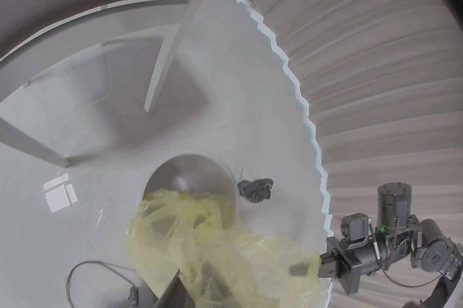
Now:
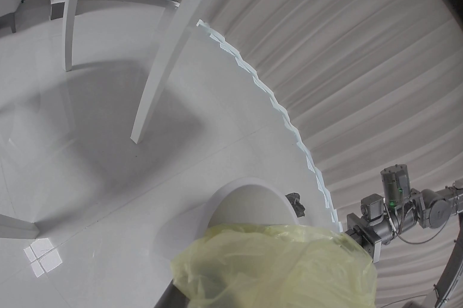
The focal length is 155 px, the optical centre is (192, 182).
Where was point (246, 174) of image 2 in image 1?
[238, 153]
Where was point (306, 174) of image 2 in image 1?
[309, 171]
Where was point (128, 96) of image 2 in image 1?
[148, 72]
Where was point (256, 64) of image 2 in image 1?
[290, 52]
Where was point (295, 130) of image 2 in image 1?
[312, 125]
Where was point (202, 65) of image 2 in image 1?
[228, 46]
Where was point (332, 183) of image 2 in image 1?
[335, 187]
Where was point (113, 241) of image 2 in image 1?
[117, 177]
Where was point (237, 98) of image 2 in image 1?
[255, 83]
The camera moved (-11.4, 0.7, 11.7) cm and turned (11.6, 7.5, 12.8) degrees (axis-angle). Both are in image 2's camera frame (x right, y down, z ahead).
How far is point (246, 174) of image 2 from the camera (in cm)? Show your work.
Same point in image 1: (238, 153)
Lens distortion: small
Corrected for the turn = (238, 153) rotated by (-11.6, -7.5, -12.8) degrees = (212, 178)
Parallax in x = 212 - 246 = -34 px
Pixels from centre = 212 - 192 = 20 px
Depth = (focal length * move right - pixels from centre * move ahead) / parallax = (155 * (-11.4) - 20 * 11.7) / (-34) = (-1767 - 234) / (-34) = -2001 / (-34) = 58.9 cm
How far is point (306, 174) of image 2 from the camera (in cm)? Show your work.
Same point in image 1: (309, 171)
Lens distortion: too large to triangulate
Depth ~ 92.3 cm
